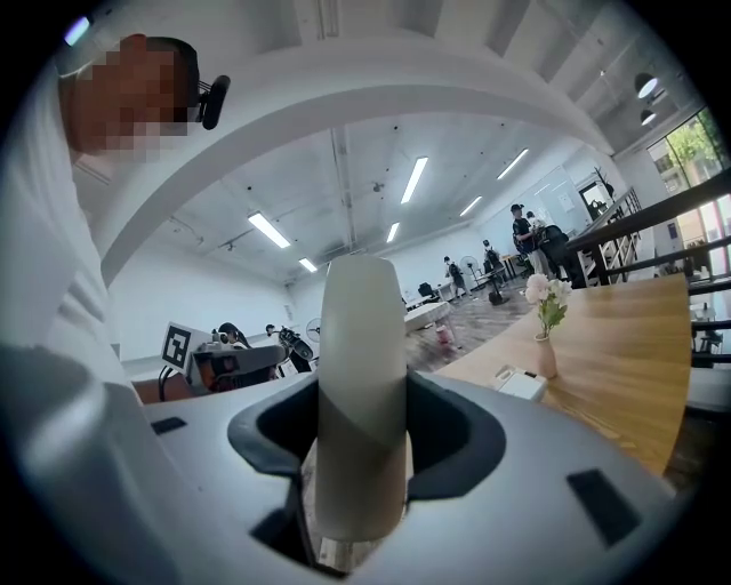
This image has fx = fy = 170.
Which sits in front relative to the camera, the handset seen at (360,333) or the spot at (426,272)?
handset seen at (360,333)

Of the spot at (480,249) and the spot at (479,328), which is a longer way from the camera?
spot at (480,249)

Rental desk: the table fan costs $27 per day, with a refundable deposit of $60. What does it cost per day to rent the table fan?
$27 per day

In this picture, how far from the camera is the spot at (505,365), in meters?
0.50

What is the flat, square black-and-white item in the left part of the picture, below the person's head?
It is a square marker card with a blocky black-and-white pattern.

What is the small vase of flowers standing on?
The vase is standing on a wooden table.

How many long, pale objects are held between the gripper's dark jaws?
Just one

